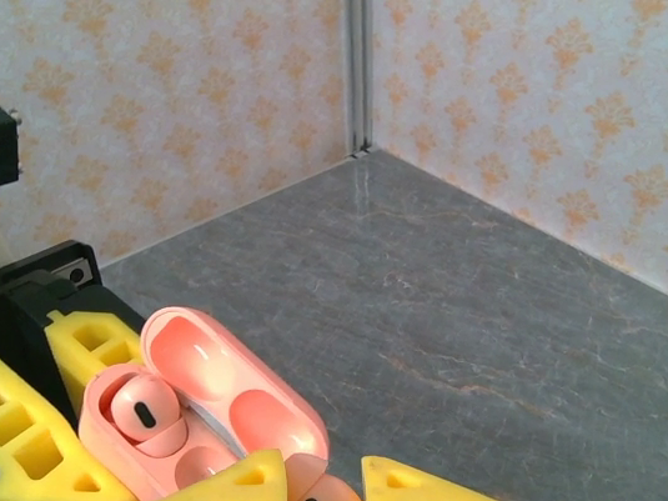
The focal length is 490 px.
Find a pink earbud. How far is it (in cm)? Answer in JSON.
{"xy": [146, 411], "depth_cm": 11.9}
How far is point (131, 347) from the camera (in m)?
0.15
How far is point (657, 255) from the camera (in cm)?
58.1
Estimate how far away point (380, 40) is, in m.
0.80
